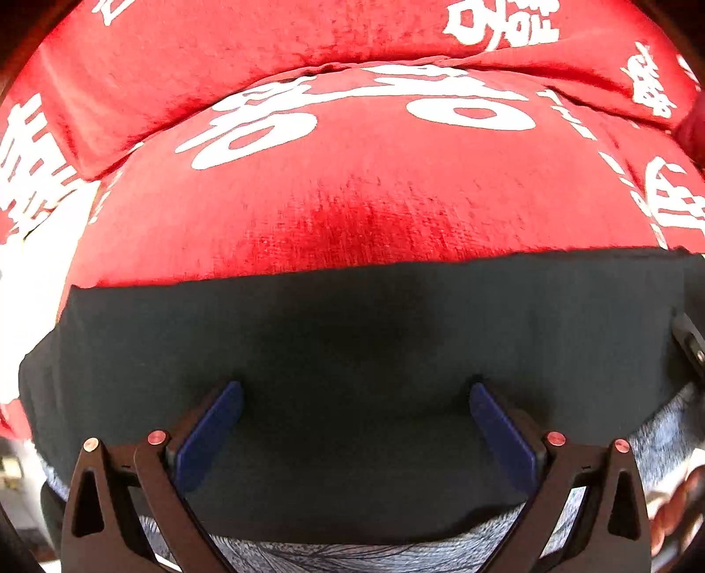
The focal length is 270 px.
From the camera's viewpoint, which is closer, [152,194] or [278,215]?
[278,215]

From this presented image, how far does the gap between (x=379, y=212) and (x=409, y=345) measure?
78mm

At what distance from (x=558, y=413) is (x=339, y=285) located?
0.117 metres

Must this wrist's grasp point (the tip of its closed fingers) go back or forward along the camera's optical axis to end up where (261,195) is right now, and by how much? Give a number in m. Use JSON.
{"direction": "forward", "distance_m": 0.033}

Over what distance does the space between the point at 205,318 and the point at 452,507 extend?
142 mm

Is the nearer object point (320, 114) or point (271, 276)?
point (271, 276)

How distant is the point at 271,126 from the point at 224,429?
9.15 inches

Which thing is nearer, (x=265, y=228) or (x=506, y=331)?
(x=506, y=331)

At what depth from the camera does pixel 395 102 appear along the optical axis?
0.194 meters

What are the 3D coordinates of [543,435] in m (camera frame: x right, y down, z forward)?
(0.058, 0.041, 0.061)

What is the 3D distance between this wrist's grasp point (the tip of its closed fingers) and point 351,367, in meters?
0.026

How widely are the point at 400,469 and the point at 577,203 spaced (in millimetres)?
202

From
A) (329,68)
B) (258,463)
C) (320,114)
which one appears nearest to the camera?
(258,463)

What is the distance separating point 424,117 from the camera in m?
0.179

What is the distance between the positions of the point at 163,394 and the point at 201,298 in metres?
0.055

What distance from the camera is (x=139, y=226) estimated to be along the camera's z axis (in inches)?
7.13

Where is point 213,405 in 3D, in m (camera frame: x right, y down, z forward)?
(-0.049, 0.037, 0.081)

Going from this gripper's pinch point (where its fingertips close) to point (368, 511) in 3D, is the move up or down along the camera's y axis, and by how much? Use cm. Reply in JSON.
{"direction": "down", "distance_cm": 5.0}

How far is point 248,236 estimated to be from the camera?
15.1 centimetres

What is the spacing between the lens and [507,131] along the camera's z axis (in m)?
0.169

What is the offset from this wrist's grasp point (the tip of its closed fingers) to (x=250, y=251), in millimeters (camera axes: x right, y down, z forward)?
(-60, -63, 17)

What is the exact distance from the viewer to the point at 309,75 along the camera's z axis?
245mm

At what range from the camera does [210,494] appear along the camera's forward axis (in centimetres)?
9.1

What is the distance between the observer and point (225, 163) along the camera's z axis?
7.36 inches

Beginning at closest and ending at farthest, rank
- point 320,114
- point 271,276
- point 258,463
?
point 258,463
point 271,276
point 320,114

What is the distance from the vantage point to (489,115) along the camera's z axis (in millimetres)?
179

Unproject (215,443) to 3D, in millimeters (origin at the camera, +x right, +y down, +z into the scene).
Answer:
(-49, 50, 78)
